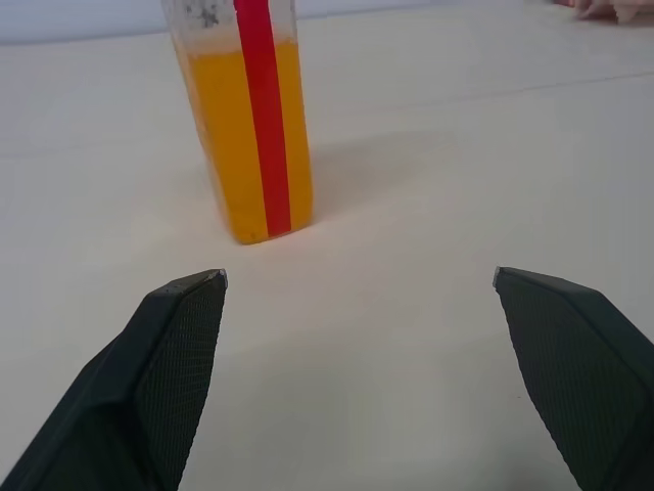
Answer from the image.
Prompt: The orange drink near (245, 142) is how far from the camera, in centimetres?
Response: 17.1 cm

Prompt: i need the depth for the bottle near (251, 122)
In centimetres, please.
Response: 16.7 cm

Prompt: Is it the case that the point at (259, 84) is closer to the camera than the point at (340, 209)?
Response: Yep

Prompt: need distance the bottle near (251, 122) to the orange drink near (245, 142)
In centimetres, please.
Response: 0.9 cm

